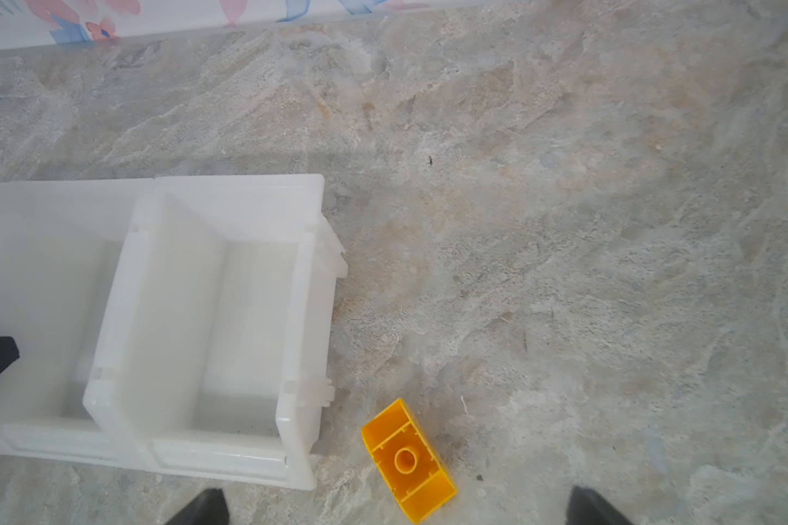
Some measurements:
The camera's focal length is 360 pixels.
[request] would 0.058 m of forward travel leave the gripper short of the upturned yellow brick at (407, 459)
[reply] yes
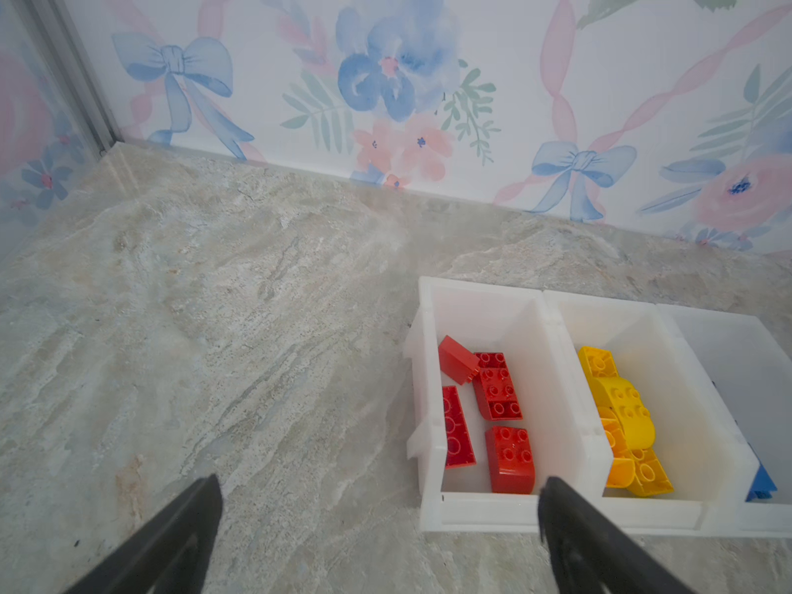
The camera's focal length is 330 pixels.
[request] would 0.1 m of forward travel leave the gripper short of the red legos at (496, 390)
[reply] yes
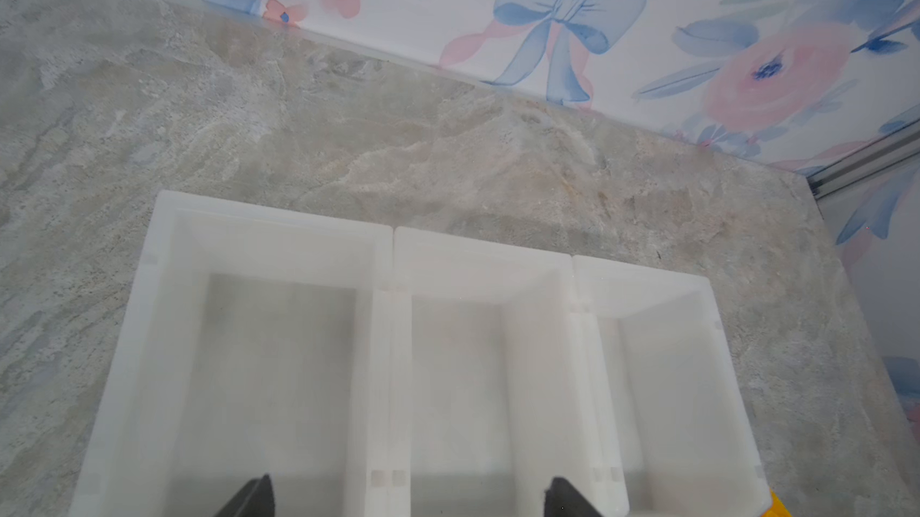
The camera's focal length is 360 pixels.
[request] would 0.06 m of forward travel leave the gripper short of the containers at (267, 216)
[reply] yes
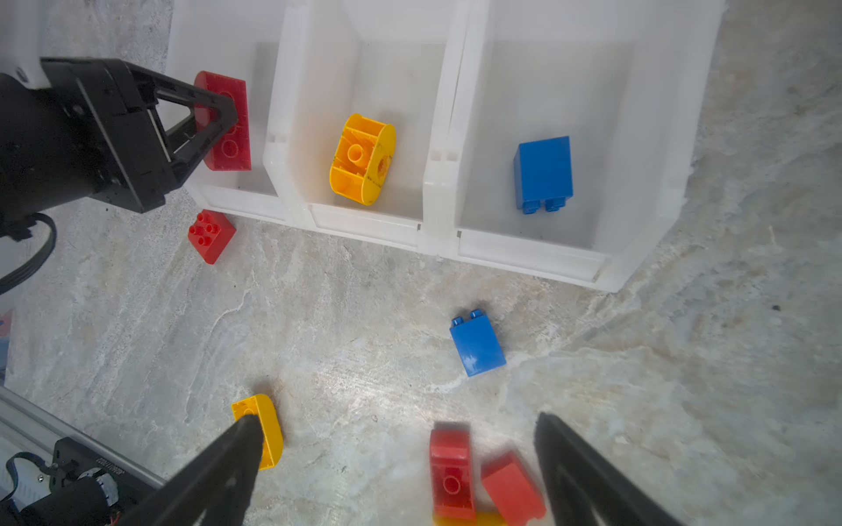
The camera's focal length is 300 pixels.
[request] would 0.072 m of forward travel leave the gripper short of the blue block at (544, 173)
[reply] yes
